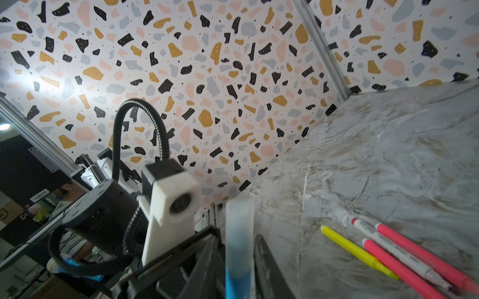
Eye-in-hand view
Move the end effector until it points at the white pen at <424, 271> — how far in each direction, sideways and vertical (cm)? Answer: Jog 23.2 cm to the right and 13.0 cm down.
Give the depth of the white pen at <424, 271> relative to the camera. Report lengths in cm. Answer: 20.4 cm, roughly.
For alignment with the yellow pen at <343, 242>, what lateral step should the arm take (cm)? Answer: Close to 18.7 cm to the right.
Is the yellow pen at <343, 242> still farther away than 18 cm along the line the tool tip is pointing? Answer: no
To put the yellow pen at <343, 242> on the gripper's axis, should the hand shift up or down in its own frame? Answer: To aim directly at the yellow pen at <343, 242>, the end effector must shift, in its own frame, down.
